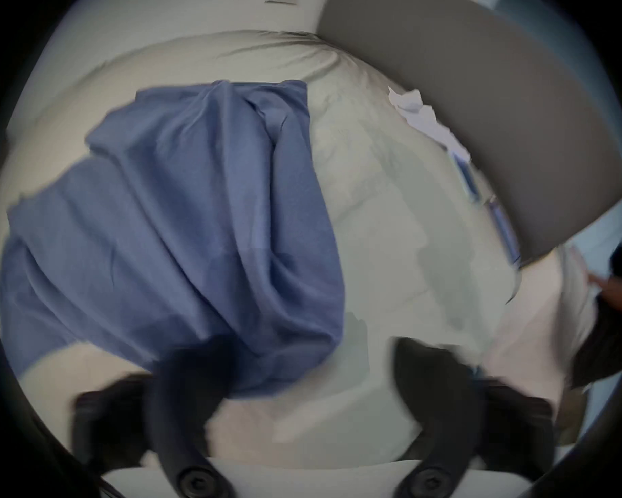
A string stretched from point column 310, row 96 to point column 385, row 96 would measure 263 millimeters.
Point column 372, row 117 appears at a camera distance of 274 millimeters.
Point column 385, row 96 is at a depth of 365 millimeters.
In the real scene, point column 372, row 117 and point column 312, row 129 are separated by 149 millimeters, point to point.
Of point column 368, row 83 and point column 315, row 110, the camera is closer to point column 315, row 110.
